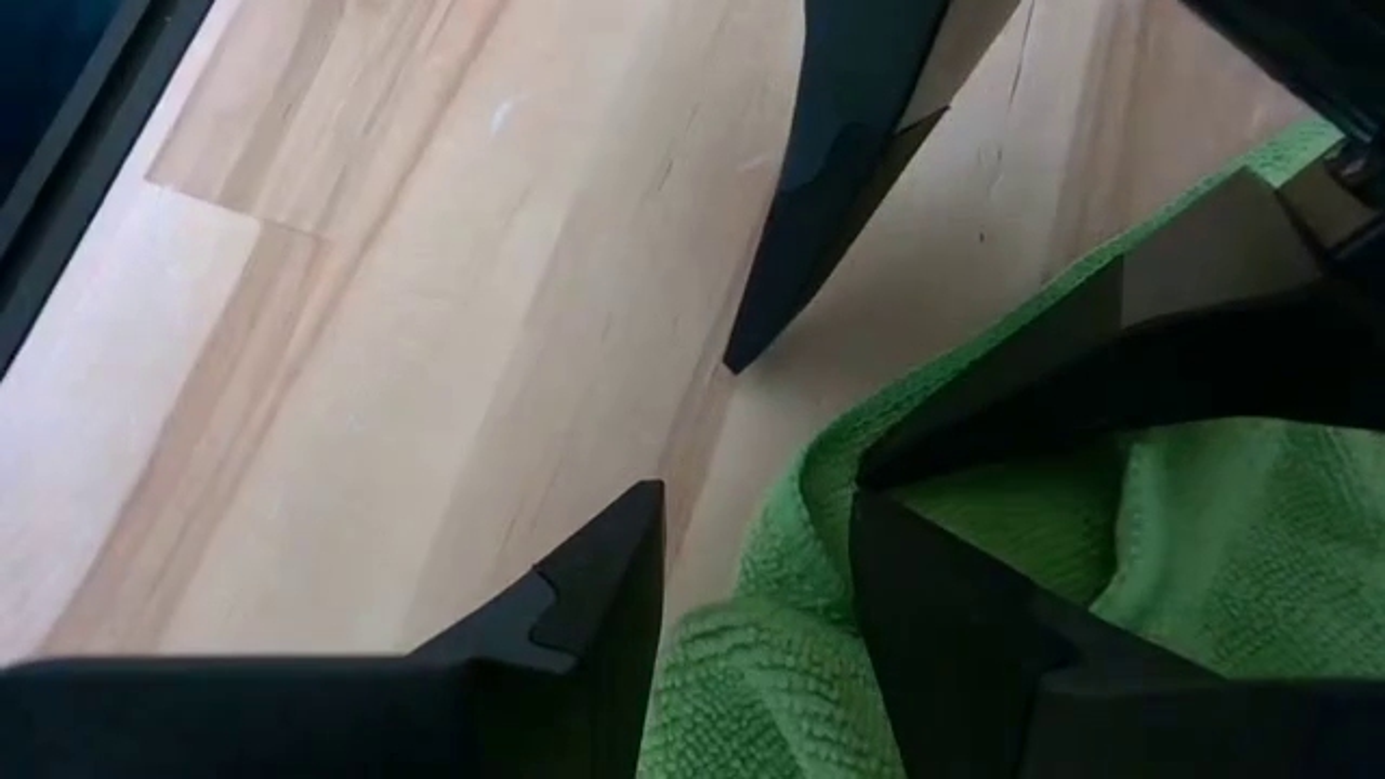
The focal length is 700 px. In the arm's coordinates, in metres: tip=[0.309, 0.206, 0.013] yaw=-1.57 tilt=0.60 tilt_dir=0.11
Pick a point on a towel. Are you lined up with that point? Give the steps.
Towel: at (758, 630)
Going straight down, the gripper lands at: (759, 516)
Gap right in the picture ≈ -0.001 m
Gap up in the picture ≈ -0.018 m
Picture right, in the arm's axes = (cos(yaw), sin(yaw)) = (cos(-1.57), sin(-1.57)) = (0.001, -1.000)
Picture up, in the arm's axes = (-sin(yaw), cos(yaw)) = (1.000, 0.001)
Move = gap right · picture right + gap up · picture up = -0.001 · (0.001, -1.000) + (-0.018) · (1.000, 0.001) = (-0.018, 0.001) m
Goal = tip + move = (0.309, 0.206) + (-0.018, 0.001) = (0.291, 0.207) m
Distance to move = √((-0.018)² + 0.001²) = 0.018 m
Lined up (within 0.02 m)? 0.018 < 0.02, so yes
